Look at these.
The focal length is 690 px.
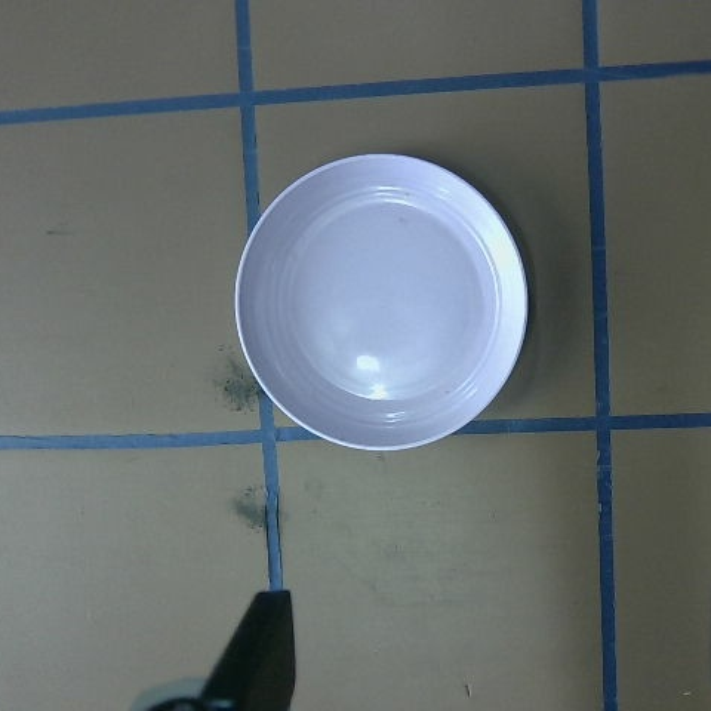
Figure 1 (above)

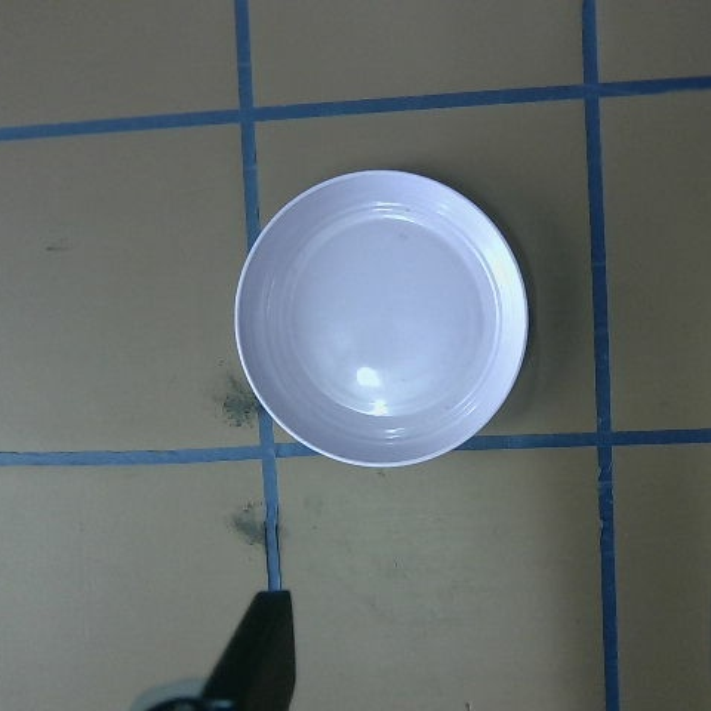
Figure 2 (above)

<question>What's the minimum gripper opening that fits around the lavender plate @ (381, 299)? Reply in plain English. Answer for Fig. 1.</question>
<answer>To fit around the lavender plate @ (381, 299), the fingers should spread 199 millimeters.</answer>
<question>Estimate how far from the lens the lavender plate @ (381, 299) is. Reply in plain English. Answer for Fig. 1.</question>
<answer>Looking through the camera, the lavender plate @ (381, 299) is about 482 millimeters away.</answer>
